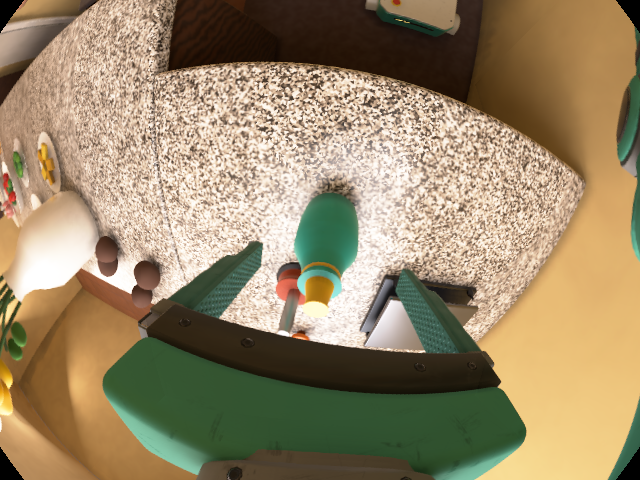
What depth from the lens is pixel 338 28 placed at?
32.57 inches

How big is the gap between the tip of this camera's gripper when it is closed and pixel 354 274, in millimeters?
342

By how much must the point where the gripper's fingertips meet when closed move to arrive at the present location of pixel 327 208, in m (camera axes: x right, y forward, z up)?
(0.002, 0.161, 0.076)

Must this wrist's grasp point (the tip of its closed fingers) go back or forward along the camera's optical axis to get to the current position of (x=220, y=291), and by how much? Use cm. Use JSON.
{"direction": "back", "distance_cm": 8.6}

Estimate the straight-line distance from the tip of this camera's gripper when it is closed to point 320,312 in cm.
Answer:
8.9

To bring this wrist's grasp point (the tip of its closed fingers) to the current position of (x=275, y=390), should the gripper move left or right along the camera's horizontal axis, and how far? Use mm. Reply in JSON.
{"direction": "left", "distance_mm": 22}

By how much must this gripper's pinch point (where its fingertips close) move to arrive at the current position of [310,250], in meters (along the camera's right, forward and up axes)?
(-0.024, 0.113, 0.011)

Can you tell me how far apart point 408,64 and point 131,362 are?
4.530 ft

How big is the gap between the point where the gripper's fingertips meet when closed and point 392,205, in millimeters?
269

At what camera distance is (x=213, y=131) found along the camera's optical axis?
0.374 m

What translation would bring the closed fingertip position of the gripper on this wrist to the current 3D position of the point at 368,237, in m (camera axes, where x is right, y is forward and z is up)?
(0.091, 0.266, 0.031)

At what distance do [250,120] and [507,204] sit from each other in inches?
21.63

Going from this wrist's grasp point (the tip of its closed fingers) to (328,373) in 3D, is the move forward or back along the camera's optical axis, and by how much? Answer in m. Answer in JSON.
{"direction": "back", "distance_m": 0.146}

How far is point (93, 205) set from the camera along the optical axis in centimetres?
51.9

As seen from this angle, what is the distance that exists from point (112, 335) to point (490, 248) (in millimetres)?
5099

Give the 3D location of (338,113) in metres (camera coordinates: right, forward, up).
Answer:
(0.031, 0.340, 0.209)

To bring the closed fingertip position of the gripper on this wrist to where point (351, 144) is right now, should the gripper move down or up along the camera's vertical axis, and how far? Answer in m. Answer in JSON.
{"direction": "up", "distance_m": 0.189}

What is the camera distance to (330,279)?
0.291 m

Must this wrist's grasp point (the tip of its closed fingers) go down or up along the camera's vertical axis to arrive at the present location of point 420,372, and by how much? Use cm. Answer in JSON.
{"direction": "down", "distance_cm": 1.9}

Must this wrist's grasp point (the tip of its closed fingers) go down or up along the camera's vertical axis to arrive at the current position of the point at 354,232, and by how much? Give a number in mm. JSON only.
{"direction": "up", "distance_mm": 37}
